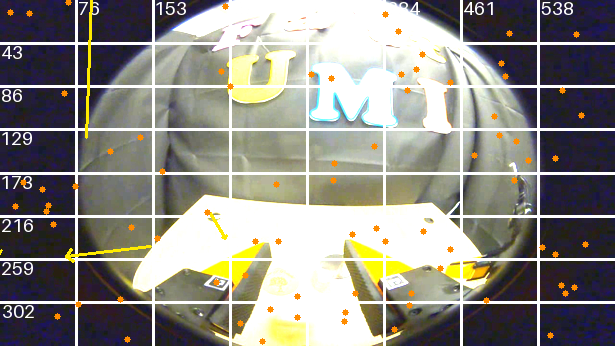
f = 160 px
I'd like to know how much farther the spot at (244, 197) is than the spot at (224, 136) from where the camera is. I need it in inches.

About 3.7 inches.

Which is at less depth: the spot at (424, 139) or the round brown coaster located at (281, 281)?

The round brown coaster located at (281, 281).

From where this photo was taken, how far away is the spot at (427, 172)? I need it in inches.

About 22.8 inches.

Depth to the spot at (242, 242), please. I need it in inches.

About 15.9 inches.

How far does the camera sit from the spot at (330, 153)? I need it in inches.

About 25.8 inches.

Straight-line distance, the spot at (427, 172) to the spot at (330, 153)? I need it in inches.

About 19.4 inches.

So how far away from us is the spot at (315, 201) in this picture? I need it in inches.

About 29.0 inches.

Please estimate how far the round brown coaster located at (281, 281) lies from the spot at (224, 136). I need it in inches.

About 27.1 inches.

